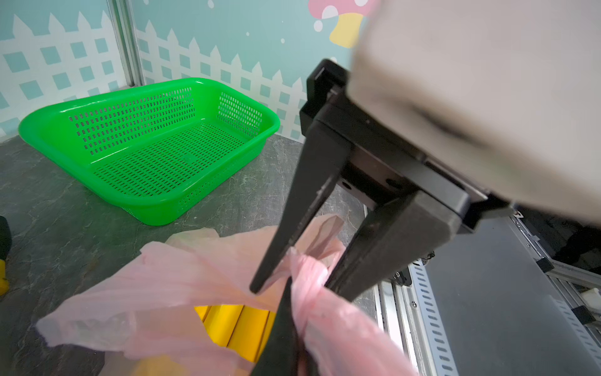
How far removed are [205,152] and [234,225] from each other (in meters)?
0.208

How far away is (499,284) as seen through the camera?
0.474 meters

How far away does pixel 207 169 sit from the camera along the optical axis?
0.331m

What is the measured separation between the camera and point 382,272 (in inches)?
3.48

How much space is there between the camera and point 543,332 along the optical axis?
416 mm

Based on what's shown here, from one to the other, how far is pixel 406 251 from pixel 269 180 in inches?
17.16

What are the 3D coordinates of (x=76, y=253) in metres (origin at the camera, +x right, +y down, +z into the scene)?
(-0.313, 0.093, 0.289)

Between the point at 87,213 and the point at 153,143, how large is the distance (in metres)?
0.191

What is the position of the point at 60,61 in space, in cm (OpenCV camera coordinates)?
(-54.1, -25.1, 46.7)

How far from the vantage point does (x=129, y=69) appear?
626 millimetres

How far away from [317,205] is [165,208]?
0.299 metres

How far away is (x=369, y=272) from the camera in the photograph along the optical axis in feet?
0.293

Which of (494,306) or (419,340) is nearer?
(419,340)

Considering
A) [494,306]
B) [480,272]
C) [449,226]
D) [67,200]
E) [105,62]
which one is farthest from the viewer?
[105,62]

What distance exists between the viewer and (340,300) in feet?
0.245

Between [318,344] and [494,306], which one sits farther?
[494,306]

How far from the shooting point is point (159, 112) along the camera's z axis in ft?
1.571
